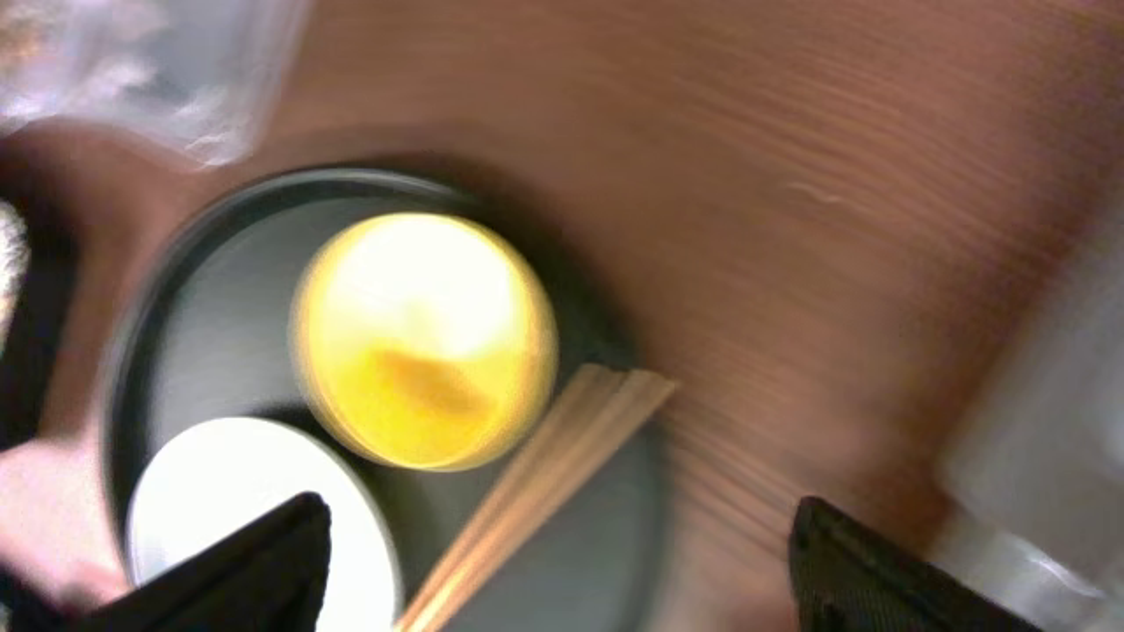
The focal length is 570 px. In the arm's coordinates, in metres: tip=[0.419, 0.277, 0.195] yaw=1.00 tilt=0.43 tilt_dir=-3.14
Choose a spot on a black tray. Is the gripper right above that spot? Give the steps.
Black tray: pixel (201, 367)
Going straight down, the gripper lands at: (655, 354)
Offset right in the picture ≈ -0.291 m
Offset up in the picture ≈ -0.021 m
Picture right, in the arm's axes = (cos(yaw), sin(yaw)) = (cos(1.00), sin(1.00)) = (0.540, 0.841)
Picture up, in the arm's axes = (-sin(yaw), cos(yaw)) = (-0.841, 0.540)
Move = offset right × picture right + offset up × picture up = -0.291 × (0.540, 0.841) + (-0.021) × (-0.841, 0.540) = (-0.139, -0.256) m
Target = tip + move = (0.419, 0.277) + (-0.139, -0.256) = (0.280, 0.021) m
Length of the move = √((-0.139)² + (-0.256)²) = 0.291 m
Lined up (within 0.02 m)? 0.291 ≥ 0.02, so no
